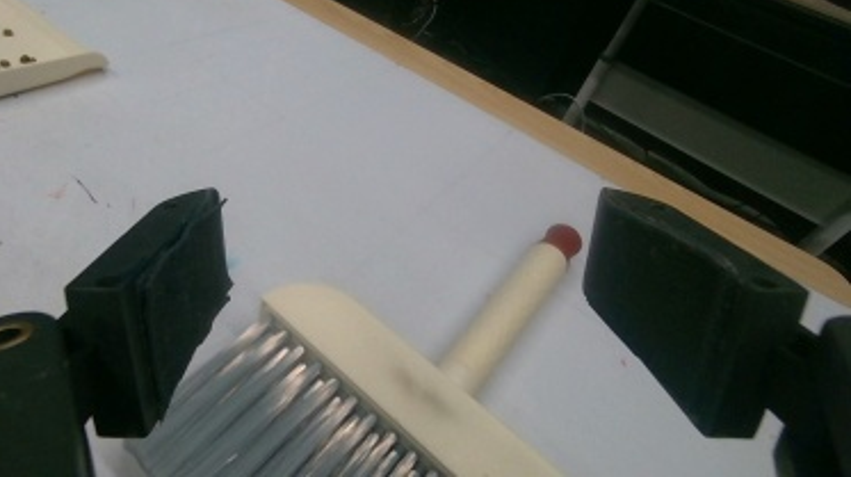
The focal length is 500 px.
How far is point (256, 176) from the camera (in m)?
0.295
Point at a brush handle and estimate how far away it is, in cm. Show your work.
Pixel: (473, 357)
Endpoints: (495, 292), (530, 318)
Apparent size = √((530 − 495)² + (318 − 292)²) = 44 px
Physical size ≈ 2.0 cm
Depth = focal length × physical size ÷ apparent size = 500 × 2.0 ÷ 44 = 22.7 cm
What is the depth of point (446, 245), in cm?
29.0
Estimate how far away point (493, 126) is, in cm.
40.5
